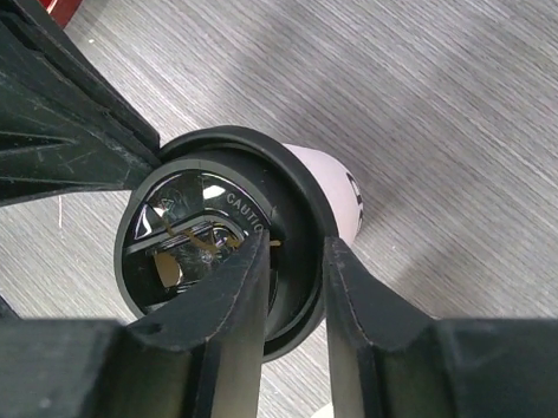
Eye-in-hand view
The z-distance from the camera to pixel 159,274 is 17.3 cm.
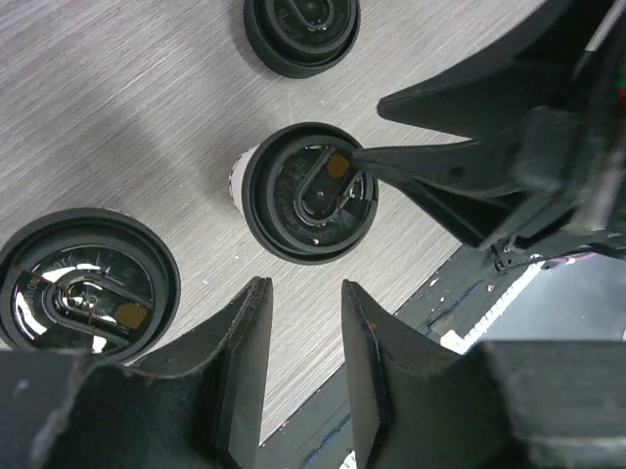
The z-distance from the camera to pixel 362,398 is 8.8 cm.
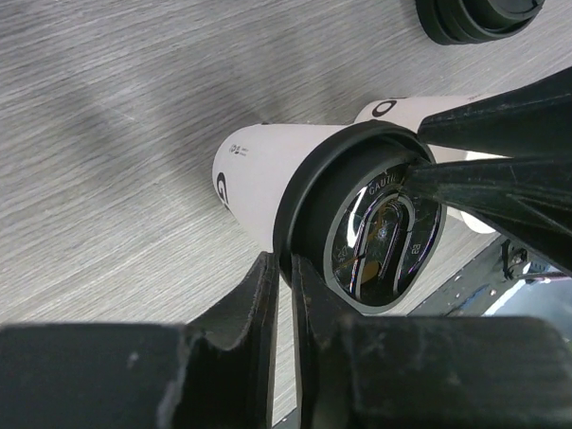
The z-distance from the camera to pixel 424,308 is 42.4 cm.
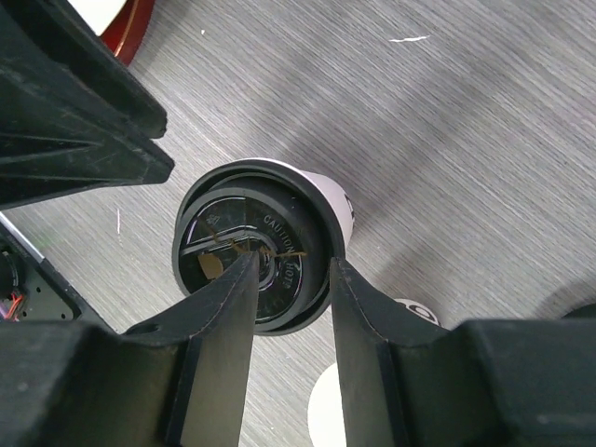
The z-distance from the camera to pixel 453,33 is 23.6 cm.
